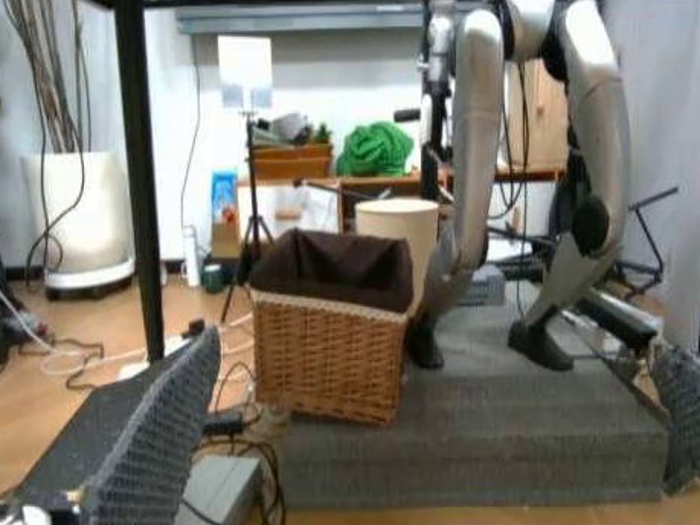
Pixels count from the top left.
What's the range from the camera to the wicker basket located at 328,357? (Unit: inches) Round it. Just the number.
39

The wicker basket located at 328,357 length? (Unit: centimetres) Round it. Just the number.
29

